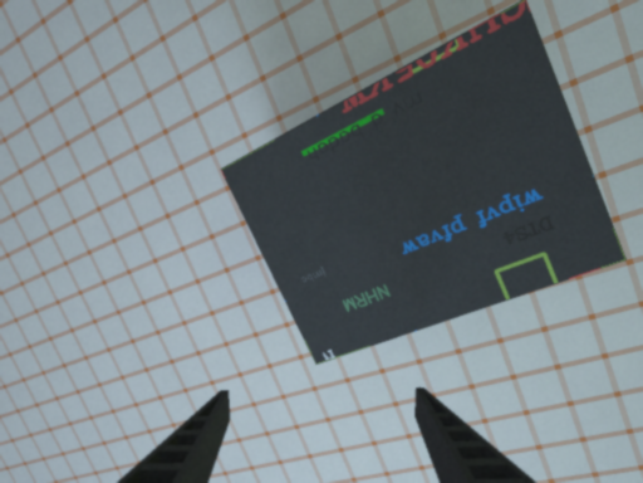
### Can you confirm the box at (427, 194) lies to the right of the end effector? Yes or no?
Yes.

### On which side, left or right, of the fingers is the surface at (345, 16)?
right

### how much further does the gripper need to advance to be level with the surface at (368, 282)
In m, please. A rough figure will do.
0.02

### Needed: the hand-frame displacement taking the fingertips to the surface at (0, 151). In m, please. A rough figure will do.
0.24 to the left / 0.10 up / 0.16 forward

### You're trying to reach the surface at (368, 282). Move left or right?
right

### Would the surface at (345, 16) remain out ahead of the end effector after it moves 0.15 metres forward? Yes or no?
No.

